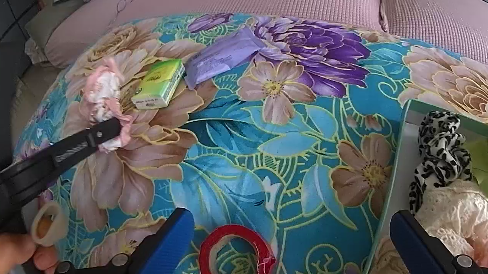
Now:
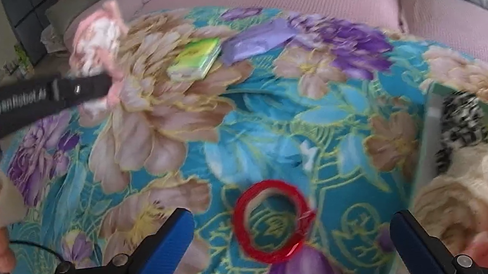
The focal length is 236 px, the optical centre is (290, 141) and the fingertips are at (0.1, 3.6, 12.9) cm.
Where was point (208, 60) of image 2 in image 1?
[171, 85]
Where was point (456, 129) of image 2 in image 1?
[431, 162]
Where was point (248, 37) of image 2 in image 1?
[211, 54]
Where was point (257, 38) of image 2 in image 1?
[222, 54]
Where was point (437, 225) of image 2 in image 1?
[399, 273]
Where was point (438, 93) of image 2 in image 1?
[415, 110]
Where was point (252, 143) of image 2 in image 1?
[215, 181]
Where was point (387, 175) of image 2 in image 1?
[354, 210]
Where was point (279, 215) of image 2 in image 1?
[243, 256]
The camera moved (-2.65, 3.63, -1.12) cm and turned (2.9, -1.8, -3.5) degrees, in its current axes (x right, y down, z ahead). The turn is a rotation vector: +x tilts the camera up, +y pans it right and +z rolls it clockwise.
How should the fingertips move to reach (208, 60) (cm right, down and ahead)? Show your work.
Match in image 1: (171, 85)
Lens distortion: large, but it mostly cancels out here
With the camera's turn undone = (171, 85) rotated by (-2.9, 1.8, 3.5) degrees = (185, 91)
Parallax in y = 91 − 60 = 31 px
Pixels from centre = 91 − 141 = -50 px
Depth = (focal length × move down − pixels from centre × move ahead) / parallax = (236 × 3.63 − (-50) × (-1.12)) / 31 = (856.68 − 56) / 31 = 800.68 / 31 = 25.8 cm
Right of the camera ≈ -9.7 cm
Down from the camera ≈ -9.7 cm
From the fingertips = (right, down, depth) − fingertips = (-9.7, -9.7, 25.8) − (0.1, 3.6, 12.9) = (-9.8, -13.3, 12.9) cm
Between the fingers? no
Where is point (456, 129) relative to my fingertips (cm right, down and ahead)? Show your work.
Match in image 1: (431, 162)
Lens distortion: too large to triangulate
Depth by eye ≈ 14.5 cm
Right of the camera ≈ 12.4 cm
Down from the camera ≈ -0.9 cm
From the fingertips = (right, down, depth) − fingertips = (12.4, -0.9, 14.5) − (0.1, 3.6, 12.9) = (12.3, -4.5, 1.6) cm
Between the fingers? no
